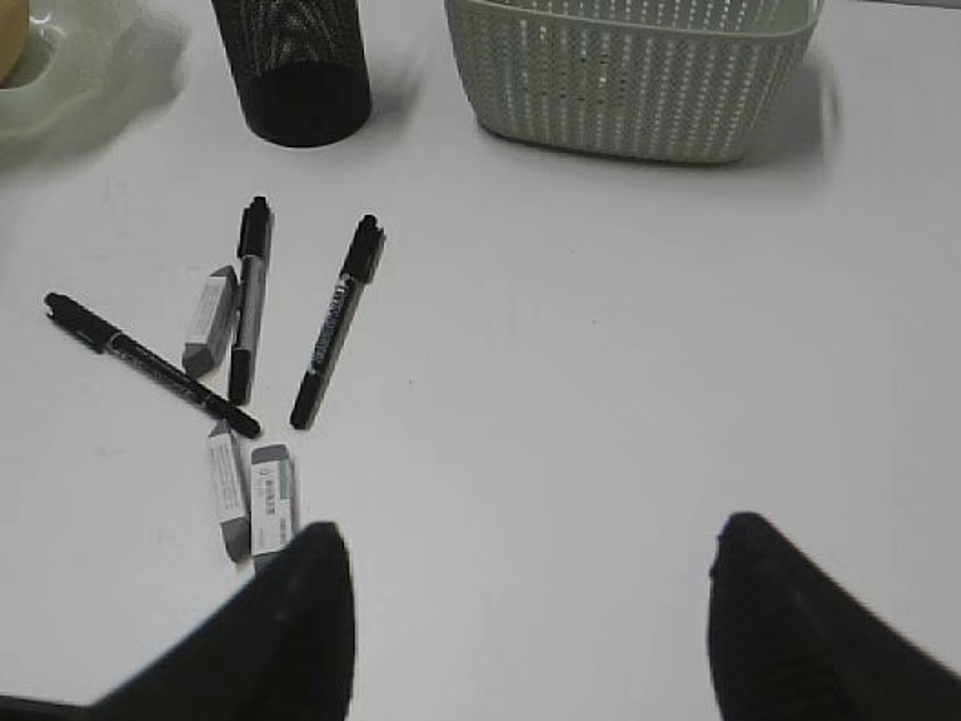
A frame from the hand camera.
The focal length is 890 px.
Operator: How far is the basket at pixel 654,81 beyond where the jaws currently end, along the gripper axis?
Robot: Approx. 37.9 centimeters
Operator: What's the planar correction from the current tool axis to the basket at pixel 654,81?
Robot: 6.6 centimeters to the right, 3.4 centimeters up
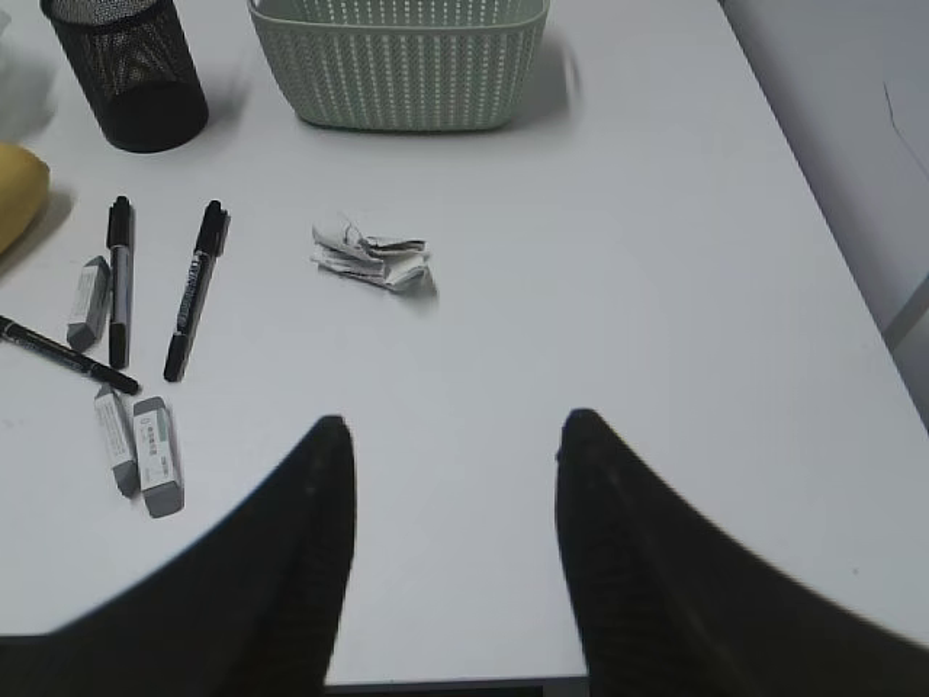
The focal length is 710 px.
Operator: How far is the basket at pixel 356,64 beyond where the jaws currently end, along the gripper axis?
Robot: Approx. 38.8 centimeters
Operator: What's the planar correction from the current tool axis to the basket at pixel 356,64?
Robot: 5.9 centimeters to the left, 3.4 centimeters up
